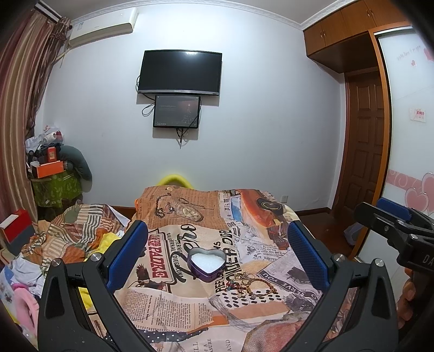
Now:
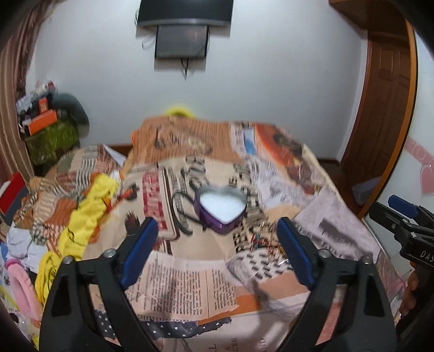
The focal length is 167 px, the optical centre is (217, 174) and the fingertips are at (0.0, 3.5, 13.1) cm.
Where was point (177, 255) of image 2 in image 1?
[175, 293]
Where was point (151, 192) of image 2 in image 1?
[155, 252]
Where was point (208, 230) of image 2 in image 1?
[197, 279]
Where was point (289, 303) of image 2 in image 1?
[249, 322]
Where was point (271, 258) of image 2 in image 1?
[239, 295]
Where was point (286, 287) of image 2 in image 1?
[248, 312]
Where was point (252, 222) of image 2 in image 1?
[229, 273]
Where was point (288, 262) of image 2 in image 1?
[252, 298]
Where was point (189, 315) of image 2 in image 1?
[182, 328]
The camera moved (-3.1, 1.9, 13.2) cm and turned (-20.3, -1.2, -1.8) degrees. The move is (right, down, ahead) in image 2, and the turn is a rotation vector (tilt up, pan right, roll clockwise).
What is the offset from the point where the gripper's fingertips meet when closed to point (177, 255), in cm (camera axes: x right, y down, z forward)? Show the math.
Same point in image 1: (175, 293)
Lens distortion: too large to triangulate
Depth ≈ 22.0 cm
Right of the camera ≈ -5.9 cm
Down from the camera ≈ 11.9 cm
Offset = (right, down, depth) − fingertips = (-5.9, 11.9, 22.0) − (0.0, 3.5, 13.1) = (-5.9, 8.4, 8.9) cm
Between the fingers? no
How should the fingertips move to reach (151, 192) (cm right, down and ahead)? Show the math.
Same point in image 1: (155, 252)
Lens distortion: too large to triangulate
Depth ≈ 31.8 cm
Right of the camera ≈ -13.4 cm
Down from the camera ≈ 3.7 cm
Offset = (right, down, depth) − fingertips = (-13.4, 3.7, 31.8) − (0.0, 3.5, 13.1) = (-13.4, 0.2, 18.7) cm
Between the fingers? no
